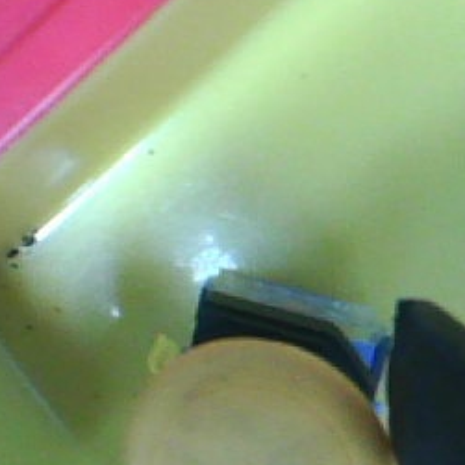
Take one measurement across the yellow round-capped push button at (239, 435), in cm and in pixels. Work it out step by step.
True size ≈ 3.2 cm
Endpoints: (128, 435), (386, 435)
Size in the image = 386 - 128 = 258 px
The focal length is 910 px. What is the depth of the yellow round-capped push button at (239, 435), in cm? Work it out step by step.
Depth = focal length * true size / size in the image = 910 * 3.2 / 258 = 11.3 cm
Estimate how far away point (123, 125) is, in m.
0.199
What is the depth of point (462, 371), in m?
0.093
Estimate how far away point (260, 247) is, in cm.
19.9
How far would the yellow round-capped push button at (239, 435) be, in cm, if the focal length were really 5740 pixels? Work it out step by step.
Depth = focal length * true size / size in the image = 5740 * 3.2 / 258 = 71.2 cm
